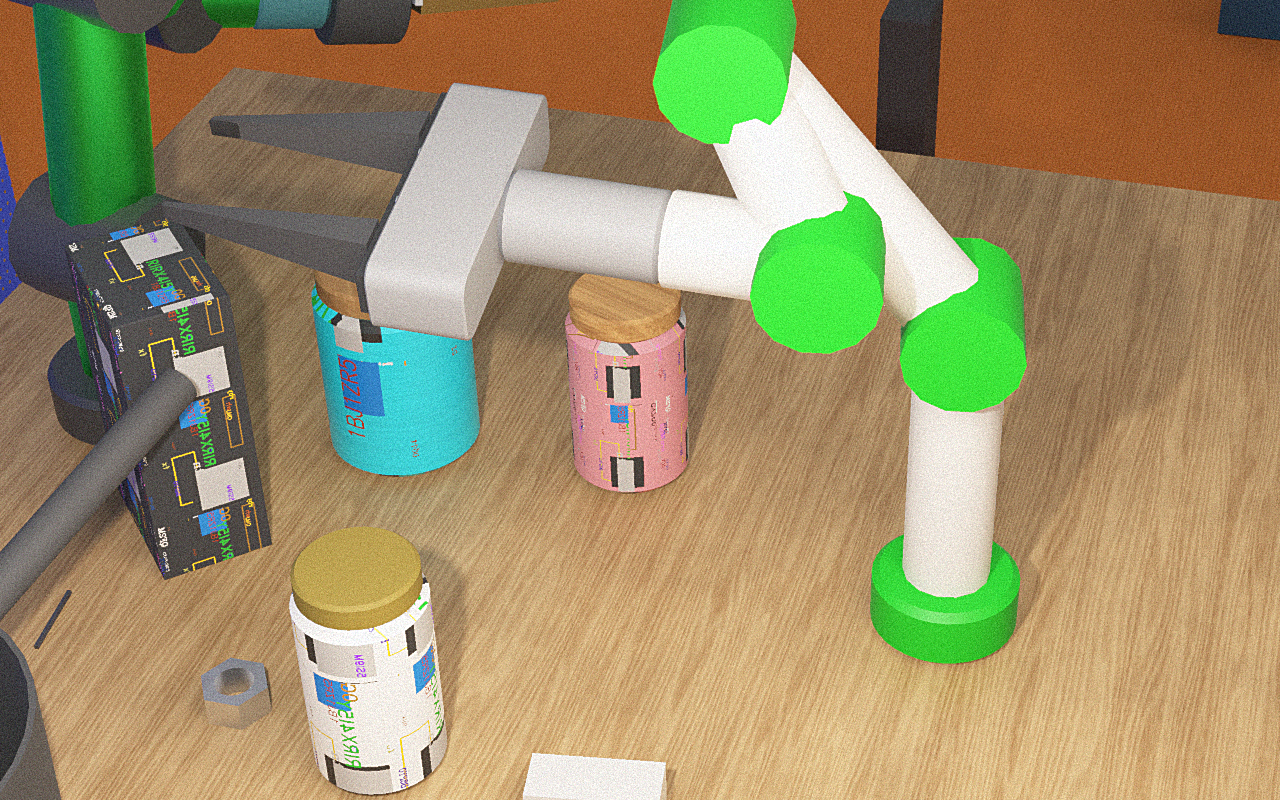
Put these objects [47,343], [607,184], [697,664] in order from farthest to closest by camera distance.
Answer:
1. [47,343]
2. [697,664]
3. [607,184]

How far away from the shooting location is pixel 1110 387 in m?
1.31

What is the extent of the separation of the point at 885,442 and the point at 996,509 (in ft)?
0.28

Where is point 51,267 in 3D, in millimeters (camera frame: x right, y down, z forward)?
(-336, -76, 1239)

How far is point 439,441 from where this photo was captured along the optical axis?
125.0 centimetres

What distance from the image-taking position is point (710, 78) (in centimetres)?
94.1

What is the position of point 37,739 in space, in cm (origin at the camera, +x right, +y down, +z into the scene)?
(-26.4, 14.9, 95.1)

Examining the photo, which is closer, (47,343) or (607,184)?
(607,184)

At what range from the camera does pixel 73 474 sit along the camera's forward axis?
106.1 centimetres

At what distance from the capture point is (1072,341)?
135.3 cm

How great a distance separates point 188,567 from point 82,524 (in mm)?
147

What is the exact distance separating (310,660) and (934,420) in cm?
31.9

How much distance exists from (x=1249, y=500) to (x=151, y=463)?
0.61m

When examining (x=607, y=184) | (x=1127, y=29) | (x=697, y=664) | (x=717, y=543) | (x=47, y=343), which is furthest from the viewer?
(x=1127, y=29)

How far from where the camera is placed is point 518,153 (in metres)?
1.01

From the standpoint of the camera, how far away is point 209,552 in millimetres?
1199

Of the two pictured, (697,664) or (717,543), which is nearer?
(697,664)

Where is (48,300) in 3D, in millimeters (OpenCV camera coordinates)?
(-389, -65, 1427)

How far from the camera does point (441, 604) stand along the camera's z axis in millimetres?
1172

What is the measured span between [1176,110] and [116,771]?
250.0 cm

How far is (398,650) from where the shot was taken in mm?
1006

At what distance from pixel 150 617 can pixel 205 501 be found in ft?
0.23

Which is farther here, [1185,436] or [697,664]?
[1185,436]
